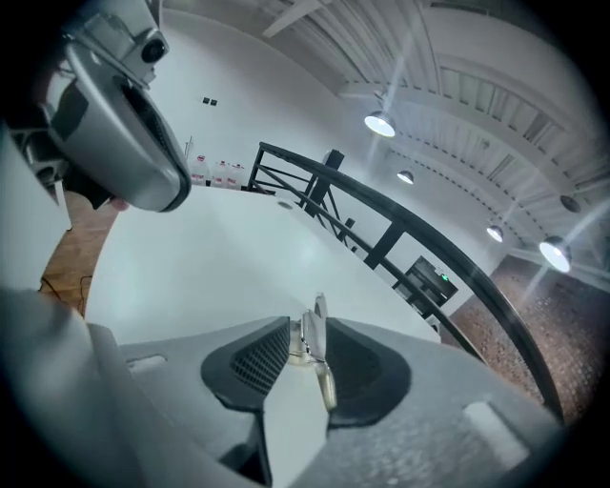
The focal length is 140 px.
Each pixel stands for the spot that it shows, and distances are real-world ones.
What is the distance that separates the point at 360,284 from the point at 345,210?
18.121 ft

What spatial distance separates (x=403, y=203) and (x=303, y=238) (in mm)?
5777

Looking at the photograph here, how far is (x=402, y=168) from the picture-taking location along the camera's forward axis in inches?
175.51

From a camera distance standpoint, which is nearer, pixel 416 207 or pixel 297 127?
pixel 297 127

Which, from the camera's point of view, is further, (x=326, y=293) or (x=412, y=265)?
(x=412, y=265)

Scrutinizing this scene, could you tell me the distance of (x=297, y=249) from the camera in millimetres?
362

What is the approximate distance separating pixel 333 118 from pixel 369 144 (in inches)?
73.23

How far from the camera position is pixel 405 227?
1.631 feet

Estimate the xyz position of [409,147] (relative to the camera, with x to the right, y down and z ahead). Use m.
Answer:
(2.755, -2.648, 2.936)

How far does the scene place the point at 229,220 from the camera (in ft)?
1.076

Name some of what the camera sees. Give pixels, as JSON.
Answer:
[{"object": "clip", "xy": [315, 354]}]

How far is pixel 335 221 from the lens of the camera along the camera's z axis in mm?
739

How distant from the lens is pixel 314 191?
2146mm

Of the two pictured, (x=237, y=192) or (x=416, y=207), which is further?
(x=416, y=207)

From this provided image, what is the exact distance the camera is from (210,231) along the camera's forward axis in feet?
0.885

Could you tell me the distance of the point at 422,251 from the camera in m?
4.363

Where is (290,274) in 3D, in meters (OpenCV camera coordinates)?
(-0.033, 0.058, 0.278)

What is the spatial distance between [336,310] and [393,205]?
0.484m
